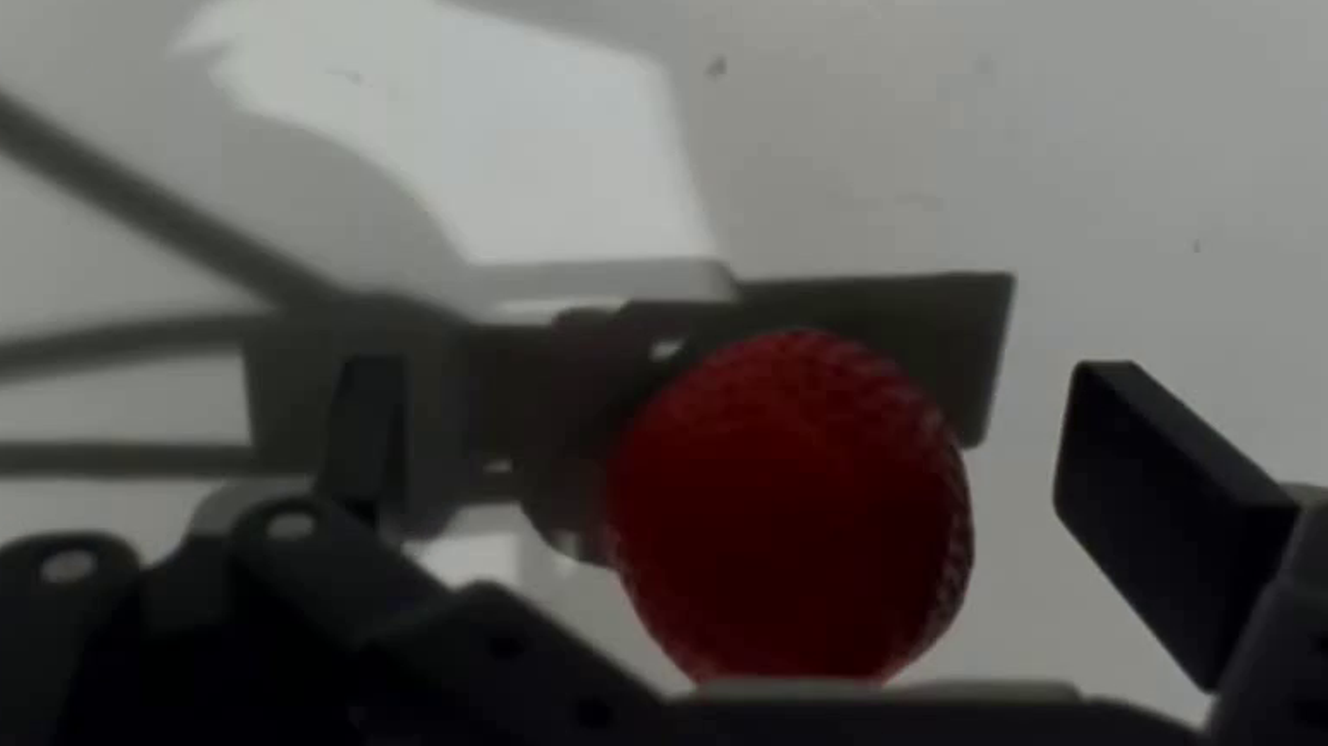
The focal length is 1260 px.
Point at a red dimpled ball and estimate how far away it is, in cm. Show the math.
Location: (782, 471)
Opposite edges: (605, 506), (968, 506)
Span in pixels = 968 - 605 = 363 px
Physical span ≈ 4.4 cm
Depth = focal length · physical span / span in pixels = 1260 · 4.4 / 363 = 15.3 cm
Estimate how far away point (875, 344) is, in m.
0.178
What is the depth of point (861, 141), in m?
0.166
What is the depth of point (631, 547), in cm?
15.8
